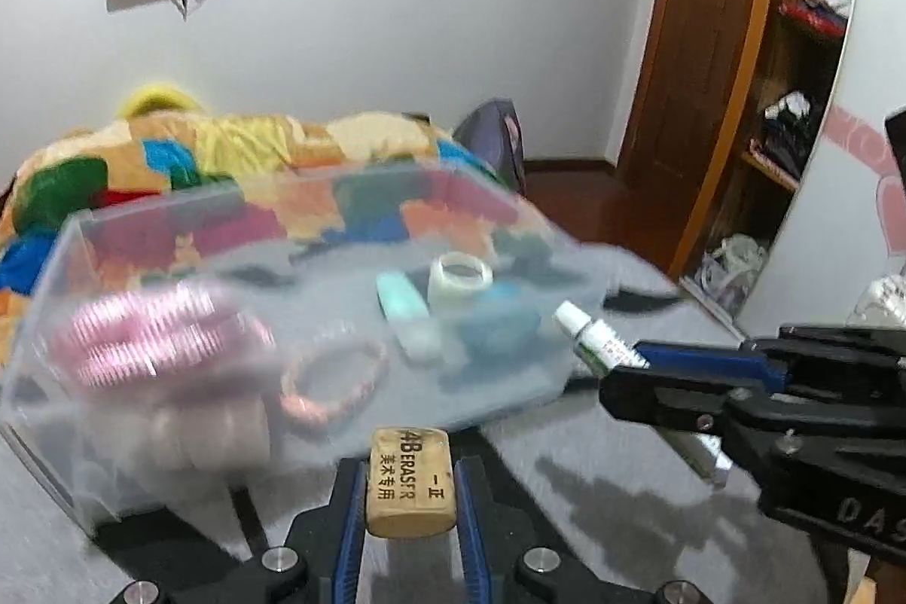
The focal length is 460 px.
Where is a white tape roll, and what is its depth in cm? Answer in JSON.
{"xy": [456, 275], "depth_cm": 28.4}
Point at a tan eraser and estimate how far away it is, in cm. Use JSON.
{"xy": [410, 482], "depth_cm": 12.1}
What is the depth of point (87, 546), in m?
0.150
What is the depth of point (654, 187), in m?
2.006
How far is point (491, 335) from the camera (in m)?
0.183
